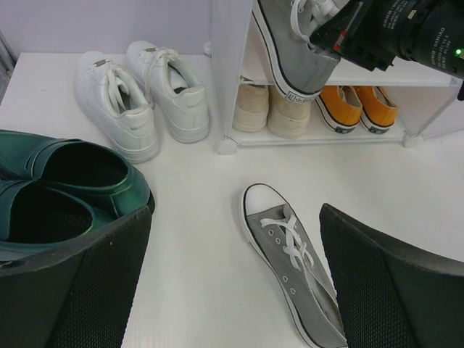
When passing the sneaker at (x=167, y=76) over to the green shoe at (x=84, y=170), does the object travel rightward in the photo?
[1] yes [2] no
2
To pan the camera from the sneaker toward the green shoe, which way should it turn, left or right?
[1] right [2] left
2
